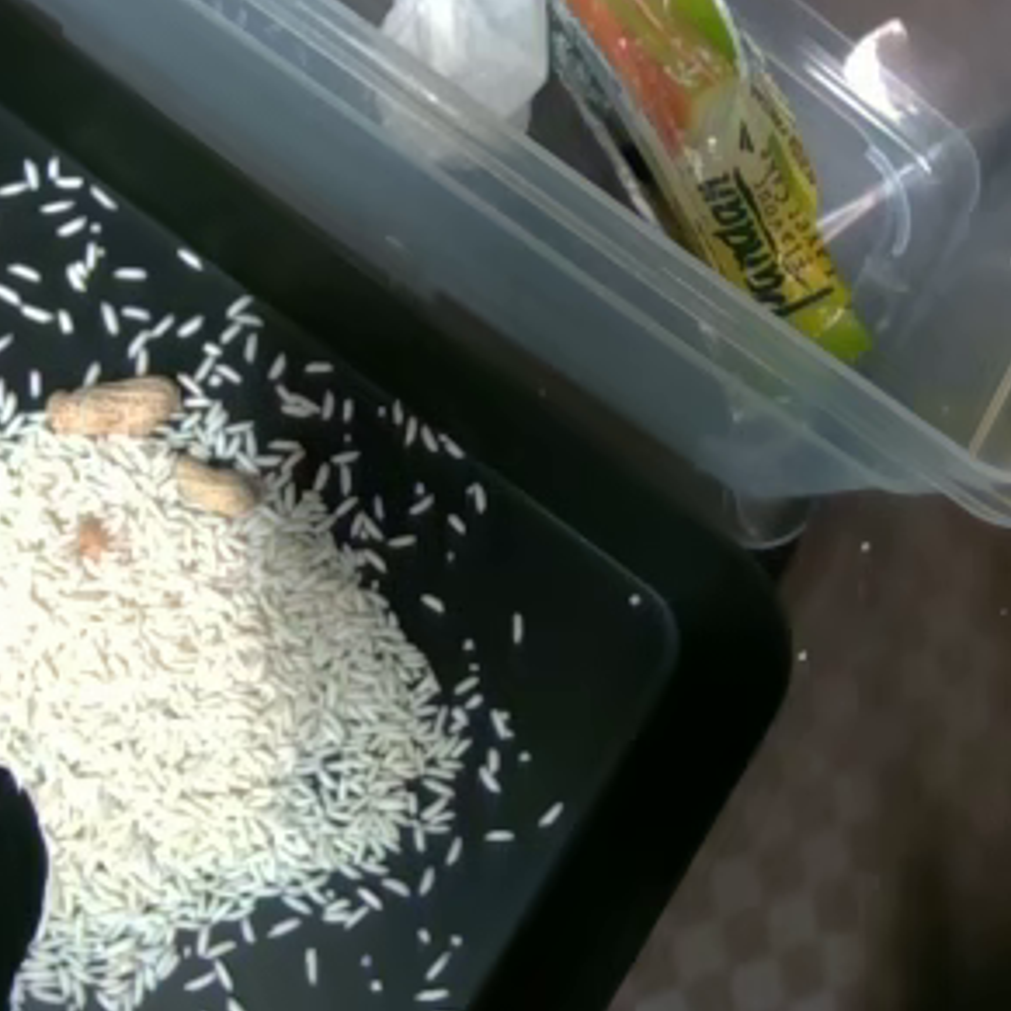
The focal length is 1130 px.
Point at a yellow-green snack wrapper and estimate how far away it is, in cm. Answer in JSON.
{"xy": [658, 67], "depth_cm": 27.8}
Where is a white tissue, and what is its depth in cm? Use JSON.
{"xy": [467, 19], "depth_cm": 25.4}
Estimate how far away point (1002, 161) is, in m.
0.300
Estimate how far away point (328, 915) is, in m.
0.244
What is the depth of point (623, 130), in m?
0.278
